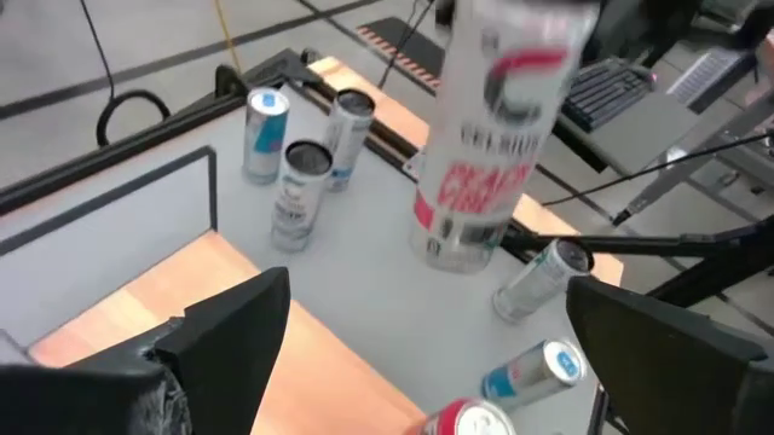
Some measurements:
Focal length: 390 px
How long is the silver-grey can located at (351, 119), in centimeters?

close to 14.5 centimeters

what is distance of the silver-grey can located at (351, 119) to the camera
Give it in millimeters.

I'd estimate 515 millimeters.

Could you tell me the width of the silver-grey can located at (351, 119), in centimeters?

It's about 5.4 centimeters across.

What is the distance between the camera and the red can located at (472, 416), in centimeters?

Looks like 30.8 centimeters.

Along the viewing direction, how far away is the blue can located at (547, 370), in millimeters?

Approximately 407 millimeters.

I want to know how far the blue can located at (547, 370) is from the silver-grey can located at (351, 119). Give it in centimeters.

~37.7 centimeters

